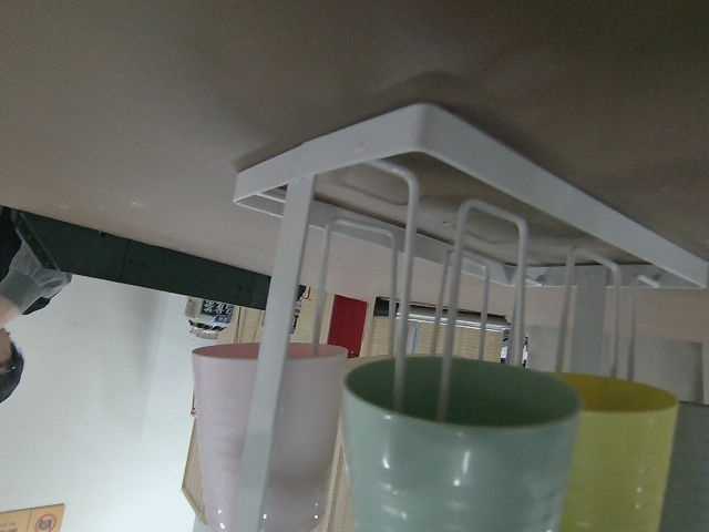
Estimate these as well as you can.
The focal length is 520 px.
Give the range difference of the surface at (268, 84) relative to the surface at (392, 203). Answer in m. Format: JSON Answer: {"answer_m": -0.110}
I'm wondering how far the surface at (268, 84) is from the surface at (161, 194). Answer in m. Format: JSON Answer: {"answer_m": 0.191}
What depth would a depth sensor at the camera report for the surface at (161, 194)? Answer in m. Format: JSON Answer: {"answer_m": 0.321}
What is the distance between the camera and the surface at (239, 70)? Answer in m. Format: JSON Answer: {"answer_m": 0.149}
